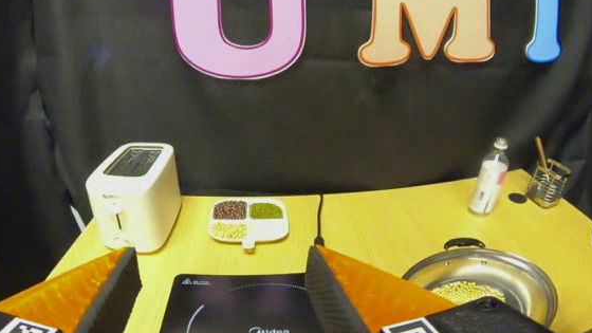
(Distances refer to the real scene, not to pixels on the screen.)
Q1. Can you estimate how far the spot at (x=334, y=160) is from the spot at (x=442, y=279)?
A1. 38.3 centimetres

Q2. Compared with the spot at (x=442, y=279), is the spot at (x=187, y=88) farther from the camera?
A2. yes

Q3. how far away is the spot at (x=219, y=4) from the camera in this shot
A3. 55.6 centimetres

